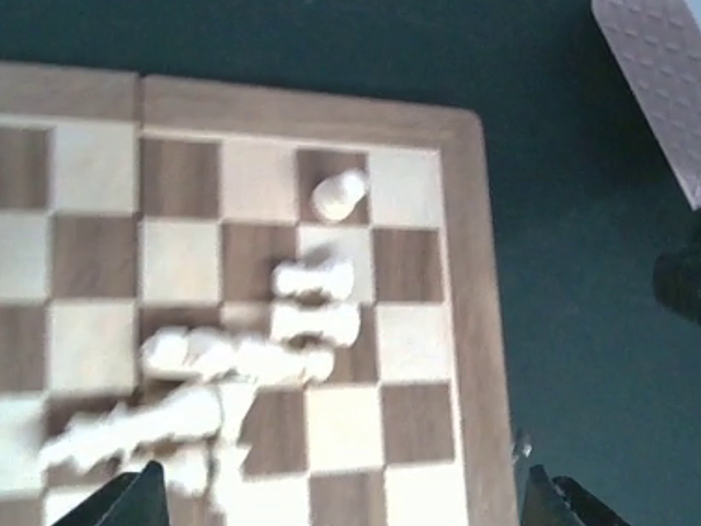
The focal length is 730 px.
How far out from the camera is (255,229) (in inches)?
10.63

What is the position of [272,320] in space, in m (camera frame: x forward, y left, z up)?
(0.259, 0.028, -0.020)

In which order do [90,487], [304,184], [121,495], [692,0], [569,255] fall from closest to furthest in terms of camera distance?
[121,495] < [90,487] < [304,184] < [569,255] < [692,0]

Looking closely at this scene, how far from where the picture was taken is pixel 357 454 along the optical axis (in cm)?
26.7

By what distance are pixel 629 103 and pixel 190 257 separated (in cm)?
25.0

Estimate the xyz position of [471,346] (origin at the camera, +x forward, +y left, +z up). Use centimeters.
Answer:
(29.3, -4.8, -3.3)

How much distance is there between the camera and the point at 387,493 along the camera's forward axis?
0.269 metres

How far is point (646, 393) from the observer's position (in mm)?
348

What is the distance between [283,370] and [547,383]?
0.452 feet

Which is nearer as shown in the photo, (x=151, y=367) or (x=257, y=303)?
(x=151, y=367)

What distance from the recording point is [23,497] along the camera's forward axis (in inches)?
8.90

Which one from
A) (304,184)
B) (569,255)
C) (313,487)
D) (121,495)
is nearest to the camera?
(121,495)

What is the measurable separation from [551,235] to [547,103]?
68mm

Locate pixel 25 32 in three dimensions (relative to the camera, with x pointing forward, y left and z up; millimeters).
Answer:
(279, 126, 89)

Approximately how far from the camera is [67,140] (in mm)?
253

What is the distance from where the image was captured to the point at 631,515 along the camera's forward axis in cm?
33.2

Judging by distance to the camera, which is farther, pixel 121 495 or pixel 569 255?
pixel 569 255

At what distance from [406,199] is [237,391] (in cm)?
10.5

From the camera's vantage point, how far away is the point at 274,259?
0.887ft

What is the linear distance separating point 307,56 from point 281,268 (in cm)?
11.0

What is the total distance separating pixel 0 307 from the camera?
0.235 meters

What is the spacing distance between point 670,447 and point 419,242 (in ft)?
0.545
